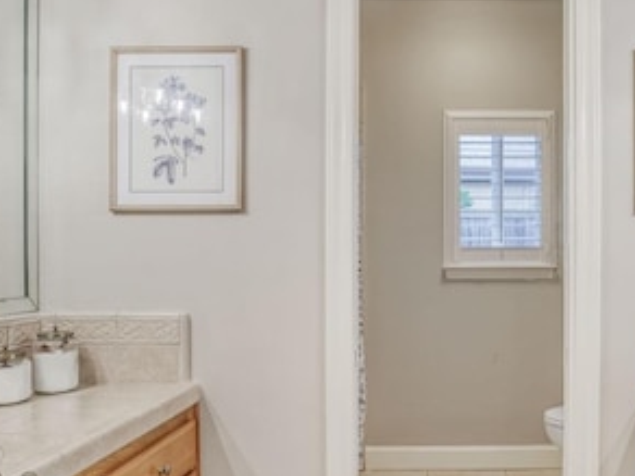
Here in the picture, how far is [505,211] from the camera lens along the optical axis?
3.48 meters

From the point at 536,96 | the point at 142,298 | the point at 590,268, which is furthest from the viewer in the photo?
the point at 536,96

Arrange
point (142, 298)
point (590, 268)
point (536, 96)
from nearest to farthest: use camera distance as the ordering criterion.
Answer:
1. point (590, 268)
2. point (142, 298)
3. point (536, 96)

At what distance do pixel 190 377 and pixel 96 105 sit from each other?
95cm

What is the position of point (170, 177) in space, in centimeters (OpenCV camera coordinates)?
(-46, -20, 226)

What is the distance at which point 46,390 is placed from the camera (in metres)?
2.09

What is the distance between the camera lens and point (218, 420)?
222 centimetres

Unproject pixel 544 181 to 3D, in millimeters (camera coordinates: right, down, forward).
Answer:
(1291, -324, 3422)

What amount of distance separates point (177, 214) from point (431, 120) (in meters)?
1.78

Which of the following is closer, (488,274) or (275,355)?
(275,355)

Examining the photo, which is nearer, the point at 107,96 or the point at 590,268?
the point at 590,268

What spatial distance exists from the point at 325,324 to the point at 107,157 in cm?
91

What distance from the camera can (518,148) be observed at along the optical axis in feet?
11.4

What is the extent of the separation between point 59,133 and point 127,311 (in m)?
0.63

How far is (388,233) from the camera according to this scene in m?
3.60

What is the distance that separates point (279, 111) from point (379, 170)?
1.48 m

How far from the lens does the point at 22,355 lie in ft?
6.68

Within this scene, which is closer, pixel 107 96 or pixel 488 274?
pixel 107 96

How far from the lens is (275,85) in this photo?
2201 millimetres

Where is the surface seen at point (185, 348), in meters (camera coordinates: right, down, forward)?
(-0.41, 0.37, 2.23)

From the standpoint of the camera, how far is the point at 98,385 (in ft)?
7.26

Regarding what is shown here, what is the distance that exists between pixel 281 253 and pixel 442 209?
5.19 feet

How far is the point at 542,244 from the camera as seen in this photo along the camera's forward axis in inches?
135
